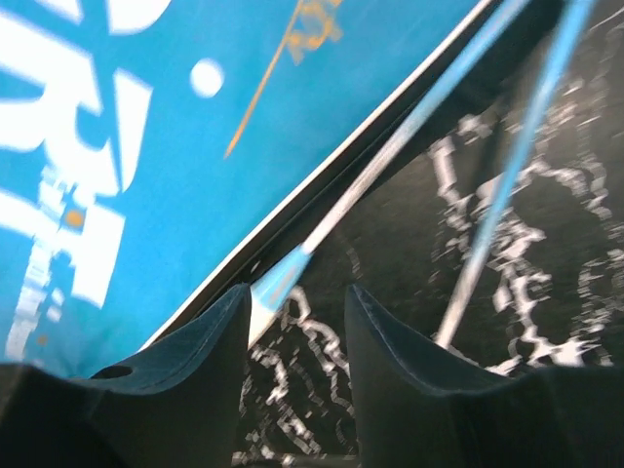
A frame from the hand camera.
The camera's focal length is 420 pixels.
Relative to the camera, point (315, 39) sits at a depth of 18.2 centimeters.
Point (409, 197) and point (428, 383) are 16.2 centimeters apart.
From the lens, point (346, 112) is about 19.4 centimeters away.
